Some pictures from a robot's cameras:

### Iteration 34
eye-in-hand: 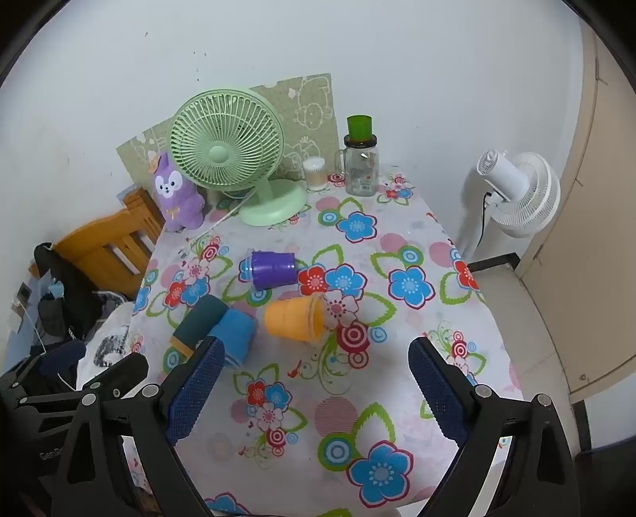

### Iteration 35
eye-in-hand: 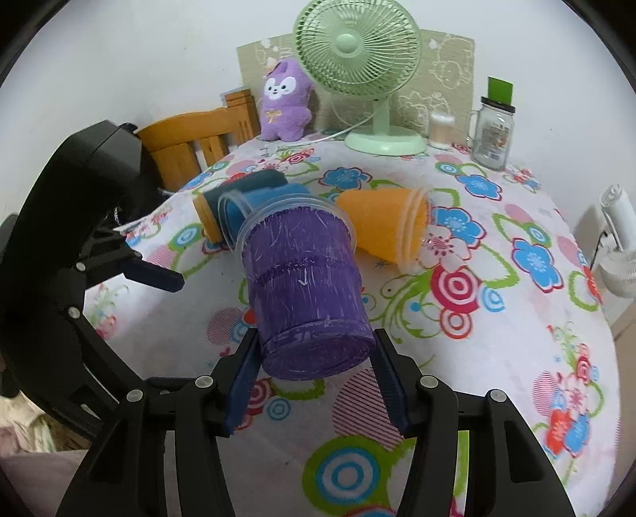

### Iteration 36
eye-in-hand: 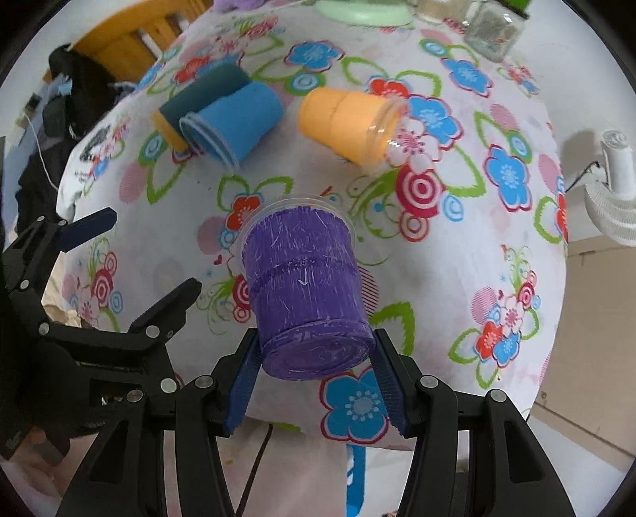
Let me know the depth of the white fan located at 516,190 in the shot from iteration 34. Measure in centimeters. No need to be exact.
51 cm.

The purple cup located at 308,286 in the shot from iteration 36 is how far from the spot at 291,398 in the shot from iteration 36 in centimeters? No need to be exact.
16 cm.

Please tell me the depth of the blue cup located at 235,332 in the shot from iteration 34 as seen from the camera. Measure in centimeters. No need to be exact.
33 cm.

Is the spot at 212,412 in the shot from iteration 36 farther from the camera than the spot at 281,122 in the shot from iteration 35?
No.

